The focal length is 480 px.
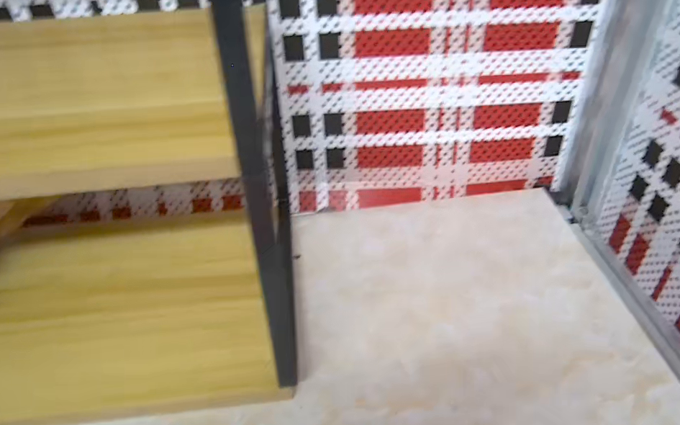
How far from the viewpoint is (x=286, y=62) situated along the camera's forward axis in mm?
443

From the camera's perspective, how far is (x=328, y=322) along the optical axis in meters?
0.385

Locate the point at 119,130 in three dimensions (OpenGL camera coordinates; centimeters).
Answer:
(-11.3, 3.7, -25.9)

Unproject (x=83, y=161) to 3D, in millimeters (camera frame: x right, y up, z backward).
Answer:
(-120, 20, -236)

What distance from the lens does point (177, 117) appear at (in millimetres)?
270

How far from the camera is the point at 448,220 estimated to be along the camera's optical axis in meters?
0.484

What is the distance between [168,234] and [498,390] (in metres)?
0.319

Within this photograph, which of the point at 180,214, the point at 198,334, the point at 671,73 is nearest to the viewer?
the point at 198,334

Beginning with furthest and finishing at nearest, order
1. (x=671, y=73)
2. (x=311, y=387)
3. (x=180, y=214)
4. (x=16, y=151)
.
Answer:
(x=180, y=214)
(x=671, y=73)
(x=311, y=387)
(x=16, y=151)

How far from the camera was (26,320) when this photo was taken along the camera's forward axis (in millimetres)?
379

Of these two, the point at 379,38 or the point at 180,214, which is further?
the point at 180,214

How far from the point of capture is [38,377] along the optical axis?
337 millimetres

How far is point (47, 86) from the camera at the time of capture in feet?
0.987

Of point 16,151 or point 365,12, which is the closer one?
point 16,151

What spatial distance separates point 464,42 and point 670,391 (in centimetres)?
31.2

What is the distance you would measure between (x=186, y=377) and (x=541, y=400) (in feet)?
0.824

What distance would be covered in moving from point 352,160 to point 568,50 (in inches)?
8.65

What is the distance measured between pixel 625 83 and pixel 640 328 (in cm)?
20.7

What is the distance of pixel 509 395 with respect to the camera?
0.326 m

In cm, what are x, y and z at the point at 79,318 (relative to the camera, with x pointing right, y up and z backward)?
(-20.4, -8.0, -38.0)

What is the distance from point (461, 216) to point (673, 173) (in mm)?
182

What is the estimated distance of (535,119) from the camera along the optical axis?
49.2cm
